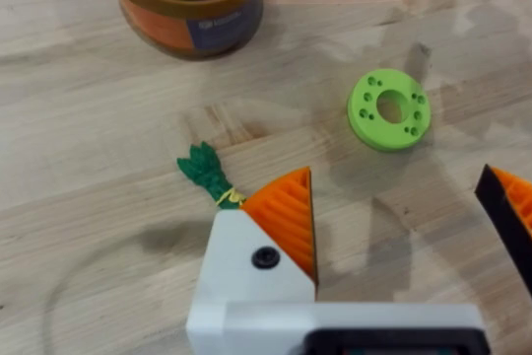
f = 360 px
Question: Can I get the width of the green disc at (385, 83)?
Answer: ~91 mm

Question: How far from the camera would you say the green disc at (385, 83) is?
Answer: ~384 mm

